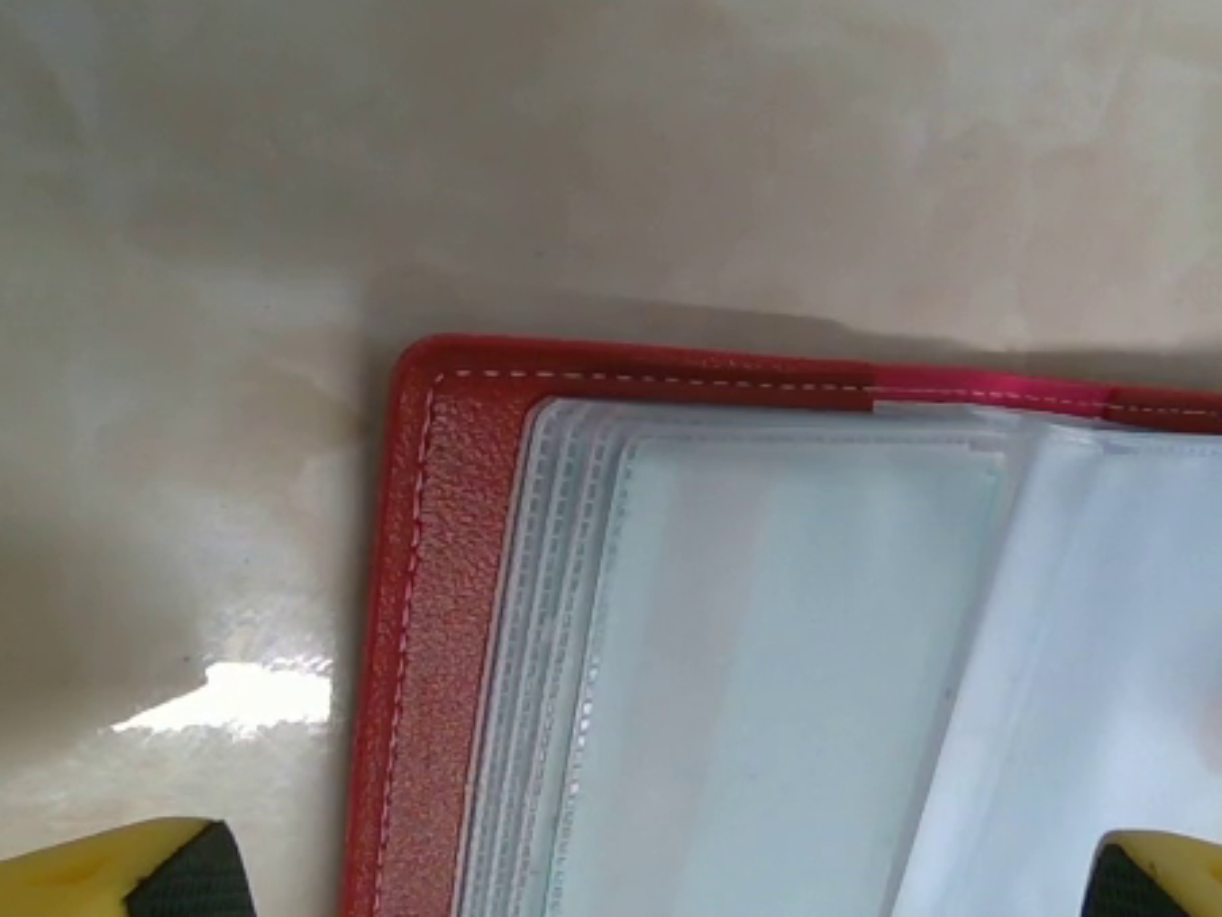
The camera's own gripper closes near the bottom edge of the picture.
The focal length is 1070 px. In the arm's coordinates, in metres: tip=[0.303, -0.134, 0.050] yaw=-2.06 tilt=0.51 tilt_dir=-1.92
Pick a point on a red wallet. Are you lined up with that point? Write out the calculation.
Red wallet: at (414, 645)
Spot straight below the gripper: (541, 720)
Offset right in the image ≈ -0.012 m
Offset up in the image ≈ 0.010 m
Image right, in the arm's axes = (cos(yaw), sin(yaw)) = (cos(-2.06), sin(-2.06)) = (-0.470, -0.883)
Image up, in the arm's axes = (-sin(yaw), cos(yaw)) = (0.883, -0.470)
Move = offset right × image right + offset up × image up = -0.012 × (-0.470, -0.883) + 0.010 × (0.883, -0.470) = (0.014, 0.006) m
Target = tip + move = (0.303, -0.134) + (0.014, 0.006) = (0.317, -0.128) m
Distance to move = √(0.014² + 0.006²) = 0.015 m
Lined up (within 0.02 m)? 0.015 < 0.02, so yes
